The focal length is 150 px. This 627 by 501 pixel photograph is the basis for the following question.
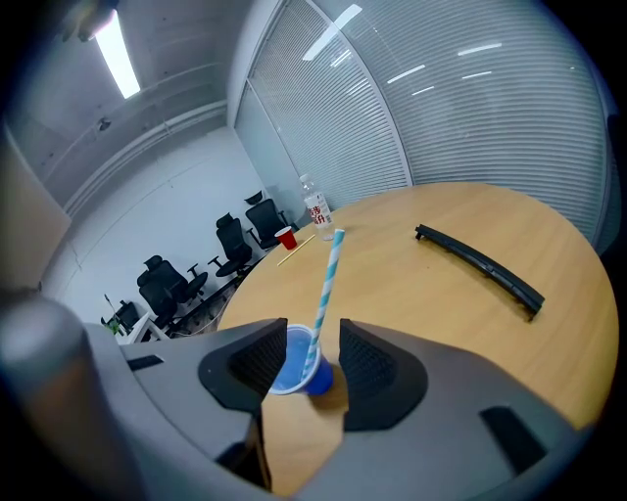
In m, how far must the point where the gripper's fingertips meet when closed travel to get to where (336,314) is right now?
0.15

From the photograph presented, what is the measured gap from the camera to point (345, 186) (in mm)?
1163

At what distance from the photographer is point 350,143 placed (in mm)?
880

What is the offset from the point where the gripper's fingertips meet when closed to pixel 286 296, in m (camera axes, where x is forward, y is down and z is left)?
(0.238, 0.069, 0.059)

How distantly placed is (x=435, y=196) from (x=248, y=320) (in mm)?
720

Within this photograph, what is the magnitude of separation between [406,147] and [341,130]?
0.46 meters

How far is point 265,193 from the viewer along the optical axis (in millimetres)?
2508

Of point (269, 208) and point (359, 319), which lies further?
point (269, 208)

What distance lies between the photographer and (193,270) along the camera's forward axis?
1.98 m

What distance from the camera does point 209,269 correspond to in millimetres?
2270

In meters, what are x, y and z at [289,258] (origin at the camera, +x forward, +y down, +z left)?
(0.529, 0.046, 0.088)

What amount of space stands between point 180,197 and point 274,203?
1.62 m

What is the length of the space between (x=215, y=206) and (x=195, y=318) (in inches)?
76.49

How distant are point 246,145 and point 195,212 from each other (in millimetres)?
1394

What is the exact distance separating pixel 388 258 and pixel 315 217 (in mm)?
266

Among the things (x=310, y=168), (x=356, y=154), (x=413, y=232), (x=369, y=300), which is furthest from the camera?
(x=310, y=168)

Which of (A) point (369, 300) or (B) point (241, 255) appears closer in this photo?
(A) point (369, 300)

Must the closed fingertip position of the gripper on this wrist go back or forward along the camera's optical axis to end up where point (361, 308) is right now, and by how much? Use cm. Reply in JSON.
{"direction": "forward", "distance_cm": 11.9}

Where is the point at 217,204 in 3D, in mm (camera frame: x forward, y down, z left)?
(2184, -711, 1636)

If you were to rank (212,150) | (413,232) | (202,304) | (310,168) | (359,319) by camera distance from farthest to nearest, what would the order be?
1. (202,304)
2. (212,150)
3. (310,168)
4. (413,232)
5. (359,319)

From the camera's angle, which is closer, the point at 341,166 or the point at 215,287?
the point at 341,166

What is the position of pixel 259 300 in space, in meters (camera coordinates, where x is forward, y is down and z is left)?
(0.375, 0.150, 0.149)

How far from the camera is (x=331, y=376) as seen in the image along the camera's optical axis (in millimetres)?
136

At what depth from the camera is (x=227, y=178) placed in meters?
2.18

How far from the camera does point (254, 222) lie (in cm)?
239.5

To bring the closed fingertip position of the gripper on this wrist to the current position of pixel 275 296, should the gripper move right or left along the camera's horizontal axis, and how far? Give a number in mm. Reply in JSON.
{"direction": "left", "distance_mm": 92}

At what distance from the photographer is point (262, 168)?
2085mm
